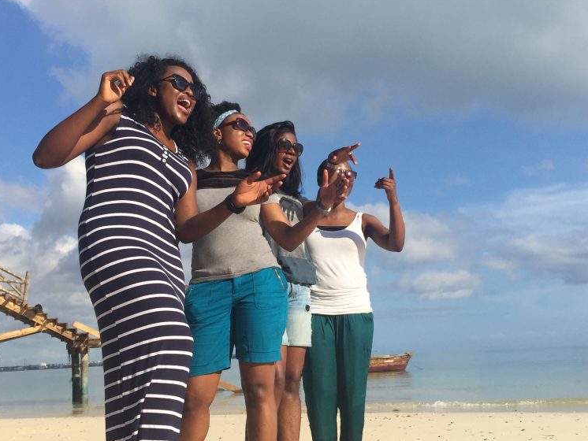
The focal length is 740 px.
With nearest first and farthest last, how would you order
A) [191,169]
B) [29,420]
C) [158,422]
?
[158,422] < [191,169] < [29,420]

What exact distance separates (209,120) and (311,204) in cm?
95

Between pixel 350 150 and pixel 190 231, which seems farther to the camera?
pixel 350 150

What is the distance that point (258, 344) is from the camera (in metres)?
3.59

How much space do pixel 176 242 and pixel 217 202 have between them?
1.94 feet

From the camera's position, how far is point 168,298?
2860 mm

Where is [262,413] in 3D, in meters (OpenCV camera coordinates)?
(-0.16, 0.95, 3.63)

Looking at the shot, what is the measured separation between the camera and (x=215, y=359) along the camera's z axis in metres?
3.47

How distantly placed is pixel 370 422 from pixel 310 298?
6.33 m

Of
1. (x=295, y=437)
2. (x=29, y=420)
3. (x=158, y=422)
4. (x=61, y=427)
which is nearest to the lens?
(x=158, y=422)

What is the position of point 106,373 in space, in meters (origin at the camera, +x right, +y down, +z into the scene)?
(-0.71, 0.59, 2.82)

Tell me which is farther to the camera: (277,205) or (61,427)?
(61,427)

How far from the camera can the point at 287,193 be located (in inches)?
176

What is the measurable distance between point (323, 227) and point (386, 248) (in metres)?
0.44

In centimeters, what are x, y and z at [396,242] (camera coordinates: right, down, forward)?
(66, 15, 478)

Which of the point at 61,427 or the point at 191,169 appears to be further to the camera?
the point at 61,427

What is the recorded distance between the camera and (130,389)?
2.79 m

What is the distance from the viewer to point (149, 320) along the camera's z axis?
2.80 m

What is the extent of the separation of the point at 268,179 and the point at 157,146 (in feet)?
1.63

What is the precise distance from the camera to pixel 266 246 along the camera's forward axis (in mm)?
3739

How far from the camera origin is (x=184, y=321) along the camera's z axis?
2932mm

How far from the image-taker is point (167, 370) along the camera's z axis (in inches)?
110

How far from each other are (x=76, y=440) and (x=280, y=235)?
5.81 metres
